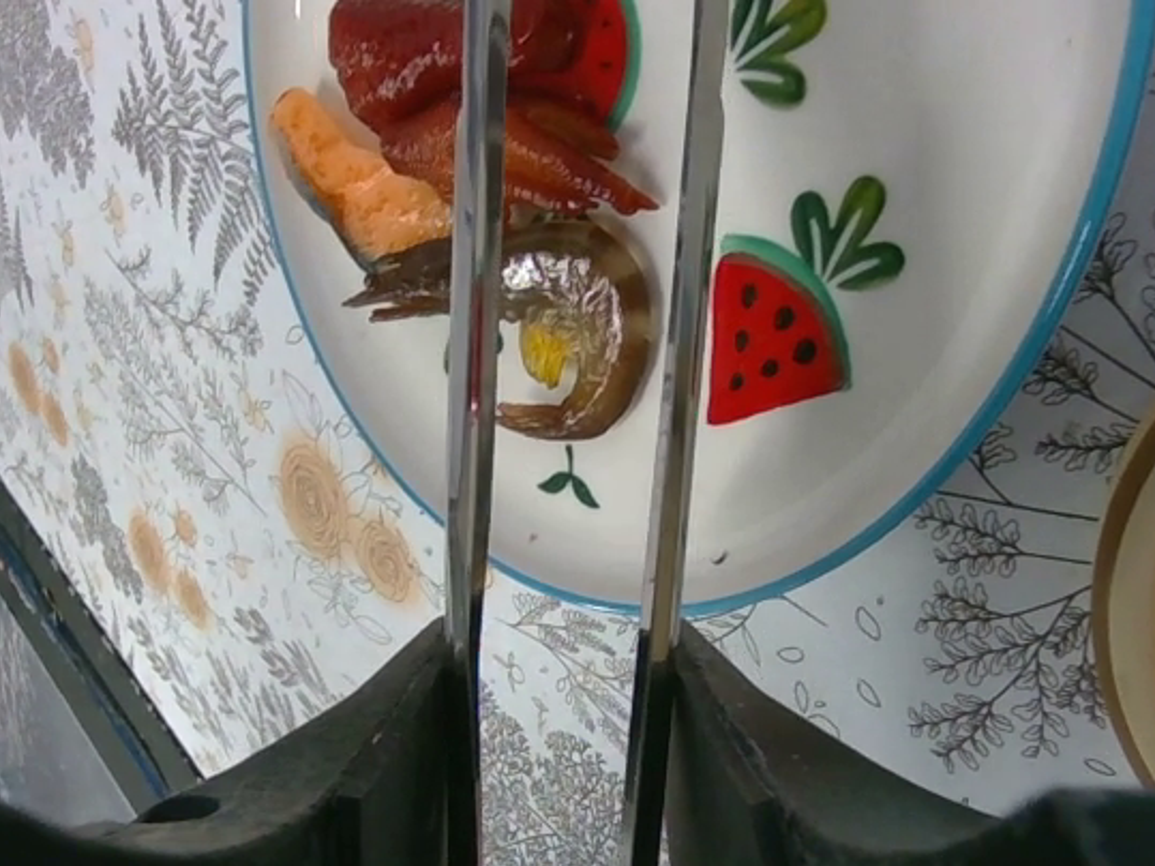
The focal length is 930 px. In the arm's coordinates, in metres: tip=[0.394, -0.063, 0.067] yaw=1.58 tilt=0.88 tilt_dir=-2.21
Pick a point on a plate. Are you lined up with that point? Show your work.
Plate: pixel (933, 118)
Going straight down, the gripper lands at: (729, 552)
Error right in the picture ≈ 0.028 m
Error up in the picture ≈ 0.077 m
Picture right, in the arm's axes = (cos(yaw), sin(yaw)) = (cos(1.58), sin(1.58)) = (-0.009, 1.000)
Picture up, in the arm's axes = (-sin(yaw), cos(yaw)) = (-1.000, -0.009)
Move = error right × picture right + error up × picture up = 0.028 × (-0.009, 1.000) + 0.077 × (-1.000, -0.009) = (-0.077, 0.027) m
Goal = tip + move = (0.394, -0.063) + (-0.077, 0.027) = (0.317, -0.036) m
Length of the move = √((-0.077)² + 0.027²) = 0.082 m
Lined up (within 0.02 m)? 0.082 ≥ 0.02, so no
